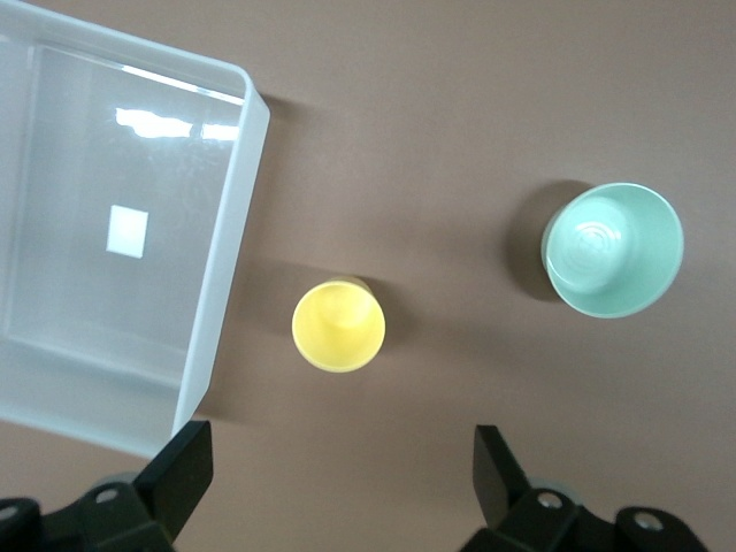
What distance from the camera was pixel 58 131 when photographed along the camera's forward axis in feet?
1.364

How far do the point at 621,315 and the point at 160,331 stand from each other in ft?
1.470

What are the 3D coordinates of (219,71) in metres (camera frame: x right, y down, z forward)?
(-0.113, -0.155, 0.329)

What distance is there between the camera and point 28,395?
39.5 cm

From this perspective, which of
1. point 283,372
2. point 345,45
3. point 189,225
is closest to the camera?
point 345,45

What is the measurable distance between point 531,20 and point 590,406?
1.255ft

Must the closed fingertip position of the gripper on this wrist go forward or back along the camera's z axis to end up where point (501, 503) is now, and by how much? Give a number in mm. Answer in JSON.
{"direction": "back", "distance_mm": 48}

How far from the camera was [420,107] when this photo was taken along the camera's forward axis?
409 mm

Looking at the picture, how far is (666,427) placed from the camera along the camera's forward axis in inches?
18.55

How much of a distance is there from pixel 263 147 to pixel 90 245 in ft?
0.655

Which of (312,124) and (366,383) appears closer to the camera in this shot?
(312,124)

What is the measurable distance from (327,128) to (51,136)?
0.856 feet

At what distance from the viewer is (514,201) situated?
426 mm

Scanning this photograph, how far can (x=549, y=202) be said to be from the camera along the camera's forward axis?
426 millimetres

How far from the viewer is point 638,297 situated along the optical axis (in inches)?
16.14

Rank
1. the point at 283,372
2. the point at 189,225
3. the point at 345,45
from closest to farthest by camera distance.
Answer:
the point at 345,45 < the point at 189,225 < the point at 283,372

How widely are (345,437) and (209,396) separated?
0.150 meters

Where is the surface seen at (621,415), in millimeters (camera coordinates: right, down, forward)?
(265, 143, 469)

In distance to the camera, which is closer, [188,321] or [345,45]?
[345,45]

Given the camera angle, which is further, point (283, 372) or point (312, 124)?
point (283, 372)

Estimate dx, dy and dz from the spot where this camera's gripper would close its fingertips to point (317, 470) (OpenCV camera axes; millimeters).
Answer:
(-48, 145, 321)

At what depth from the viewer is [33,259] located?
44.0cm

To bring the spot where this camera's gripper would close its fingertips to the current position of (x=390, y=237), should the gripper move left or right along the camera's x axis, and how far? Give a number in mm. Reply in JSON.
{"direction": "right", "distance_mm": 29}

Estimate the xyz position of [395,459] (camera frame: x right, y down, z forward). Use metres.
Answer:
(0.025, 0.193, 0.481)

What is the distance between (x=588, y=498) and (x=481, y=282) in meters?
0.276

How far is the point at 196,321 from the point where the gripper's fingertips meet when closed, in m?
0.226

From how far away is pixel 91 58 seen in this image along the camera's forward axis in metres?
0.402
